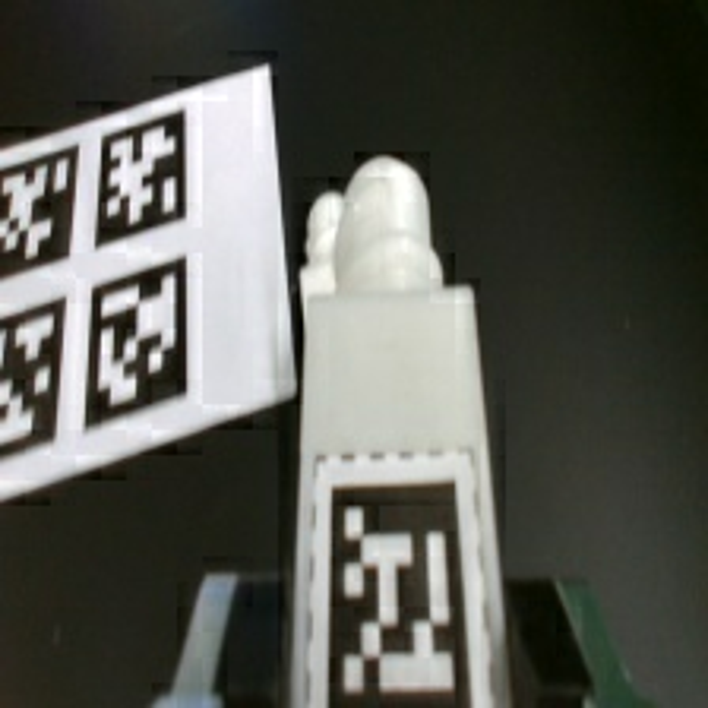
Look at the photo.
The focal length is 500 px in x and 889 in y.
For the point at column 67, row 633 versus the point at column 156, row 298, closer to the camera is the point at column 67, row 633.
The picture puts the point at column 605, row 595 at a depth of 19.1 cm.
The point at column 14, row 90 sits 29.9 cm from the camera.
